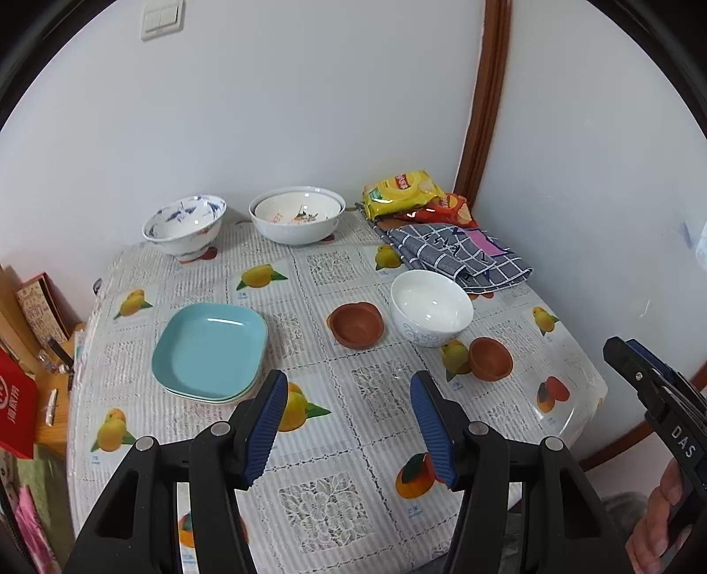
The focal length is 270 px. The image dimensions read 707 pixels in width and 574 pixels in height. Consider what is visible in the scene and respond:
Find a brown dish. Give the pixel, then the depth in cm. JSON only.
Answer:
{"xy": [357, 324], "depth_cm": 38.0}

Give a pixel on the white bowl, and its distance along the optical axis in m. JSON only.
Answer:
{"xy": [430, 307], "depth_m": 0.400}

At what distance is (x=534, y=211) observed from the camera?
1.805 feet

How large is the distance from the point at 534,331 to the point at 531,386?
0.424ft

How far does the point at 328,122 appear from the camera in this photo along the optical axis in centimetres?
50.8

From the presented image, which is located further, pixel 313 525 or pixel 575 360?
pixel 575 360

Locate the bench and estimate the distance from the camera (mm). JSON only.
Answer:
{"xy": [309, 446], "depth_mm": 263}

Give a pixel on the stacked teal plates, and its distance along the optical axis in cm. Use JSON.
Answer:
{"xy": [209, 349], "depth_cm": 31.7}

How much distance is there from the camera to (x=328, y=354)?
35.1cm

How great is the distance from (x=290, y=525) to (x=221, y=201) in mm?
550

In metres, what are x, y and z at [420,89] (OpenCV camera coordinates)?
(0.178, -0.546, 0.502)

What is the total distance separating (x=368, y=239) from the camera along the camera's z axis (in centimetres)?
55.8

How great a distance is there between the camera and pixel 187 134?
40.4 centimetres

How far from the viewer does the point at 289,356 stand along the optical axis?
1.126ft

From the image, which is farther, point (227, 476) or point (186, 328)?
point (186, 328)

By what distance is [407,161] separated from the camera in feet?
2.12

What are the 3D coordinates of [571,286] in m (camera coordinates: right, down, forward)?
(0.542, -0.051, 0.497)

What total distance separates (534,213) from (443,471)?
723 mm

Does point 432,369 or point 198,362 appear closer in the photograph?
point 198,362

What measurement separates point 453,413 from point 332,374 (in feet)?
0.84

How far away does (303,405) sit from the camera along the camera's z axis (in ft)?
0.97
